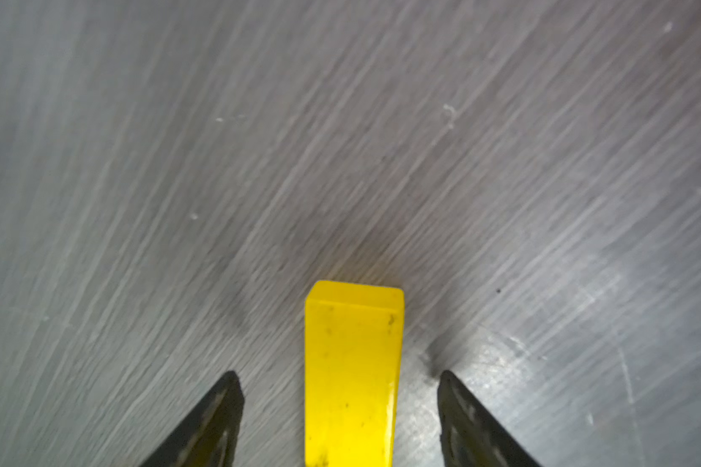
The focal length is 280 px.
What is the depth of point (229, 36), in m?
0.093
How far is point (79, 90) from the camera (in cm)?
10.8
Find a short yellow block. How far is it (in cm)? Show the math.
Pixel: (353, 316)
Edge pixels: (305, 377), (398, 378)
Size in the image = √((398 − 305)² + (378 − 377)²) = 93 px
True size ≈ 3.0 cm
Distance from the camera = focal length × true size ÷ size in the image = 280 × 3.0 ÷ 93 = 9.0 cm
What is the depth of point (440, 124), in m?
0.086
